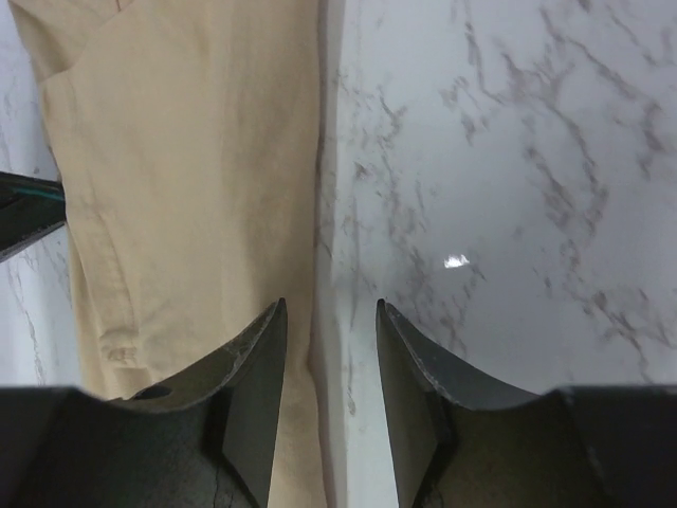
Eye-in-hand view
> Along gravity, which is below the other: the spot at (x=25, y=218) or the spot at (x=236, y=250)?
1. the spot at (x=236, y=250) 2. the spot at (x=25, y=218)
1. the spot at (x=236, y=250)
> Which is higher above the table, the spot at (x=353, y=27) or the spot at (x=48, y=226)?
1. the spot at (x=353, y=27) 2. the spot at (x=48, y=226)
2. the spot at (x=48, y=226)
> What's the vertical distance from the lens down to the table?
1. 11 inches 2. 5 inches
2. 5 inches
